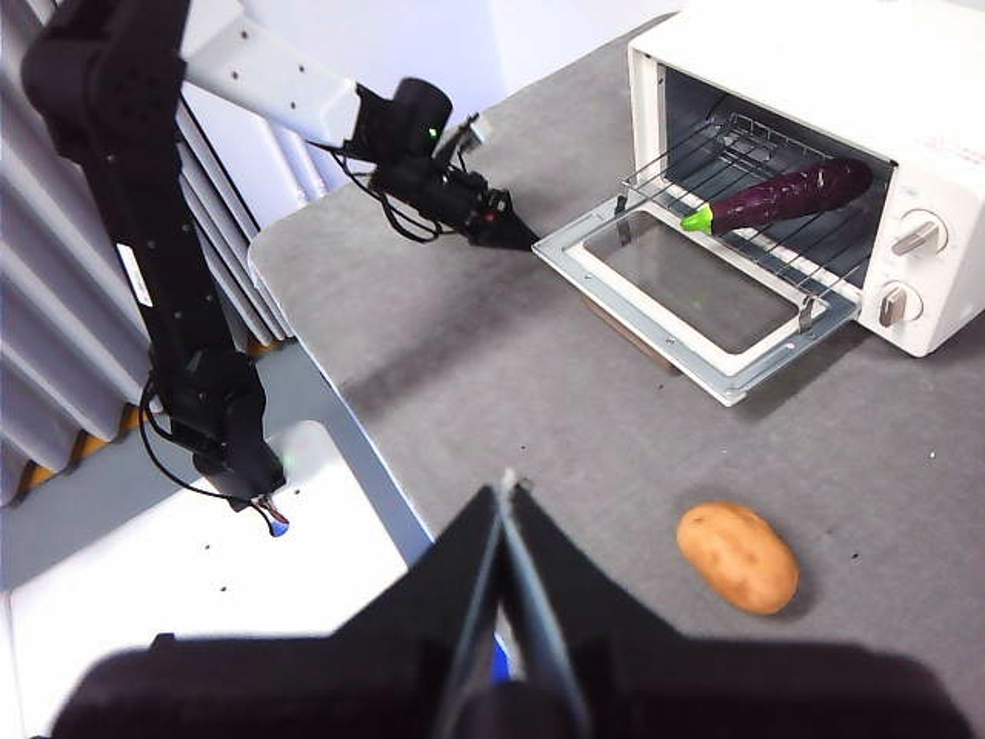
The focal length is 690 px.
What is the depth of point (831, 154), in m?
0.678
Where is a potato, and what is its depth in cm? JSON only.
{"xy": [727, 539], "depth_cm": 50.0}
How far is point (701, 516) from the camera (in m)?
0.523
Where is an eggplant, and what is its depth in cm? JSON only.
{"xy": [825, 185], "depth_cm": 62.4}
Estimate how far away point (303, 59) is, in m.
0.545
